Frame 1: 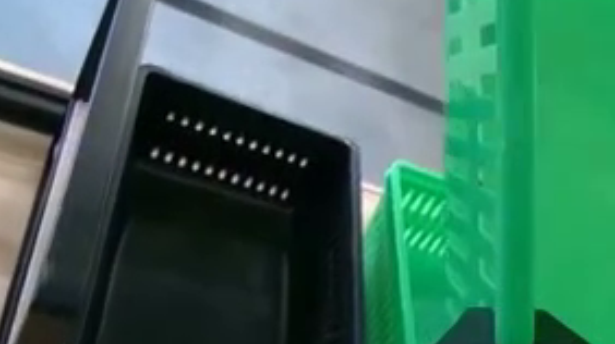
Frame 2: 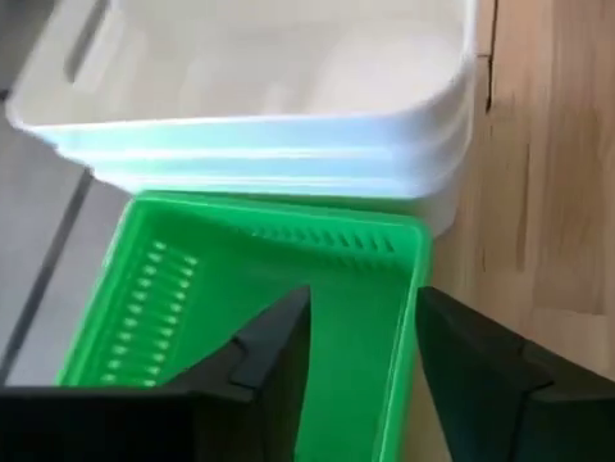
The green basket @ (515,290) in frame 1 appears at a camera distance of 0.086 meters.
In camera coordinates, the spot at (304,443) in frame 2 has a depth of 0.220 meters.
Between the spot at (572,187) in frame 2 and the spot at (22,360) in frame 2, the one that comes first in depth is the spot at (572,187) in frame 2.
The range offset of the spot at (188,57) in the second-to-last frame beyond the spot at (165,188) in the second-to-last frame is 1.522 meters.
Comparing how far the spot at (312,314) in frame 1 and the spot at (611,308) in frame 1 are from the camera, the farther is the spot at (312,314) in frame 1.
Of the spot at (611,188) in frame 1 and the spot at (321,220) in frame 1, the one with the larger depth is the spot at (321,220) in frame 1.
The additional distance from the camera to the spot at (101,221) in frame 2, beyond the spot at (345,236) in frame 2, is 1.501 meters.
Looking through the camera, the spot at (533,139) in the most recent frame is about 0.278 meters away.
